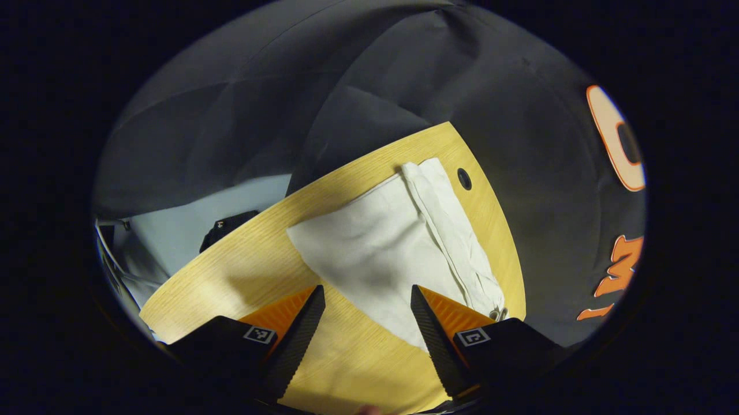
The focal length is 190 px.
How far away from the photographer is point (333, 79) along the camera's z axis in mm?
295

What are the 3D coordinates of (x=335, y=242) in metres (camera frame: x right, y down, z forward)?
(-0.034, 0.036, 0.180)

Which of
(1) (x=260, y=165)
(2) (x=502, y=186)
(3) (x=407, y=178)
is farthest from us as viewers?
(1) (x=260, y=165)

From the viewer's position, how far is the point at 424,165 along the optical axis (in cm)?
29.0

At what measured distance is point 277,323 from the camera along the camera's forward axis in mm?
75

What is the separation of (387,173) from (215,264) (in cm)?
23.7

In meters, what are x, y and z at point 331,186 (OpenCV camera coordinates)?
(-0.042, -0.031, 0.198)

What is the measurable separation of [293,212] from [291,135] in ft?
1.304

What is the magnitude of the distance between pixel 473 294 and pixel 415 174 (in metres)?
0.275

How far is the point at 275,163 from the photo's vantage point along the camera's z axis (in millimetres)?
543

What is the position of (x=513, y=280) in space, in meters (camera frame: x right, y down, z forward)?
(0.490, 0.266, 0.446)

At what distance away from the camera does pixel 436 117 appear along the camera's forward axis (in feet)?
1.272

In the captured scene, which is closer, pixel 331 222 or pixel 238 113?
pixel 331 222

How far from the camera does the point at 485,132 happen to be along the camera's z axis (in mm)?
326

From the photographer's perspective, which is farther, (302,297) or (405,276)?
(405,276)

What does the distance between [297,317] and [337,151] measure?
48.8 cm

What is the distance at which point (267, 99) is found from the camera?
286 mm

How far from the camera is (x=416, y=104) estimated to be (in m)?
0.371

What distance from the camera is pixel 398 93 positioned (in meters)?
0.345

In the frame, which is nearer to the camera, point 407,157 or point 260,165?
point 407,157

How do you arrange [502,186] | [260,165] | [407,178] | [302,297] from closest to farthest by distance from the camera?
[302,297] → [407,178] → [502,186] → [260,165]

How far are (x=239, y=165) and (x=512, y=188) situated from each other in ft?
2.583

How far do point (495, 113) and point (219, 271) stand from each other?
20.63 inches
